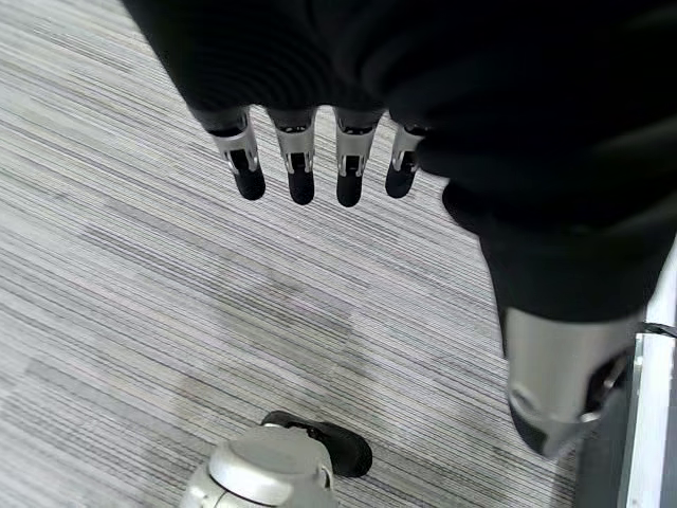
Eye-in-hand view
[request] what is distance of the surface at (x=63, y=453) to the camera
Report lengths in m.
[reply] 0.510m.
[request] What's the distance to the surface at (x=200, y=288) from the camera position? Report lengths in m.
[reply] 0.607m.
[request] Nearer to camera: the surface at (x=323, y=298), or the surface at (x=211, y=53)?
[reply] The surface at (x=211, y=53).
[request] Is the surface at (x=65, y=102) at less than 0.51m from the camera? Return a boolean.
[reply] False
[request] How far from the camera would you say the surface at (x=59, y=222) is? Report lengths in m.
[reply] 0.616m.
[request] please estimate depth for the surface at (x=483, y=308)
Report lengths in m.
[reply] 0.659m.
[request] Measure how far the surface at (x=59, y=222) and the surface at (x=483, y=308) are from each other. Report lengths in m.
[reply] 0.824m.
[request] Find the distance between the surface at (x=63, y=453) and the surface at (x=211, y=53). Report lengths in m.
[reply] 0.691m.
